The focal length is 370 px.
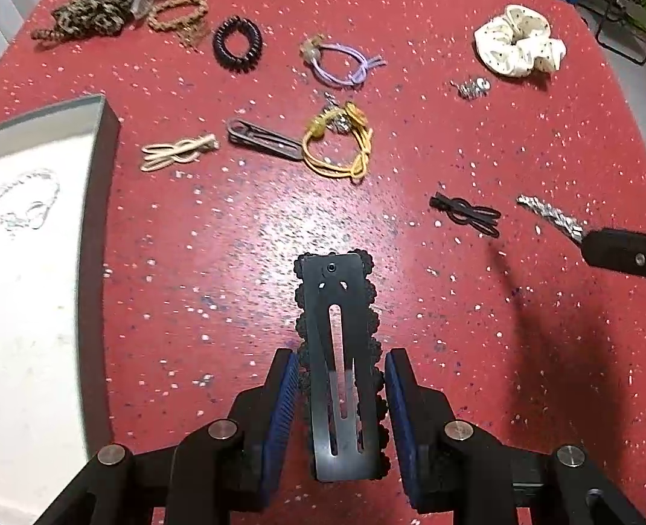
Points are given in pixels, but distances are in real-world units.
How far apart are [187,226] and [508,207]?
0.730 ft

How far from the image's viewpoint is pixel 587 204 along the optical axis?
260mm

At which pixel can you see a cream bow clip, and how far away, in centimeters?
[178, 150], 23.2 centimeters

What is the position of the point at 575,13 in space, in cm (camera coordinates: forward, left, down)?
(36.5, -36.7, -37.2)

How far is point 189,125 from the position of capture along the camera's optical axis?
0.242 m

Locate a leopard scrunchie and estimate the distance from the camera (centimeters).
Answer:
[93,8], 24.1 centimeters

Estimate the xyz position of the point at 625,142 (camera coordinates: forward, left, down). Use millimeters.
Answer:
(295, -330, -134)

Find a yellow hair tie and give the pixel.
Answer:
[341, 141]

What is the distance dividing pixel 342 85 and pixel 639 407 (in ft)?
1.200

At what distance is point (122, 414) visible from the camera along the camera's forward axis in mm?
187

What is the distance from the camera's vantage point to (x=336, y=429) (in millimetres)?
115

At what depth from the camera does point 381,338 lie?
214mm

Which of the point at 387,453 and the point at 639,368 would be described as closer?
the point at 387,453

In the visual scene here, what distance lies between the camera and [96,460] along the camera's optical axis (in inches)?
2.54

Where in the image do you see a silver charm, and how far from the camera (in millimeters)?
(472, 87), 277 millimeters

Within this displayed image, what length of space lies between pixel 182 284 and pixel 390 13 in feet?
1.003

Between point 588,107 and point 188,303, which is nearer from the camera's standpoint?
point 188,303

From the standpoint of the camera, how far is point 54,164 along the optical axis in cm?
22.1

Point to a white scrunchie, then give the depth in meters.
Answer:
(519, 41), 0.271 meters

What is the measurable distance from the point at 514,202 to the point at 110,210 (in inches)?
11.28

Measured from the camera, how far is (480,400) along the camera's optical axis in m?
0.209

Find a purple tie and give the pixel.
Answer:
[341, 63]

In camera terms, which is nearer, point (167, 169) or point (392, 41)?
point (167, 169)
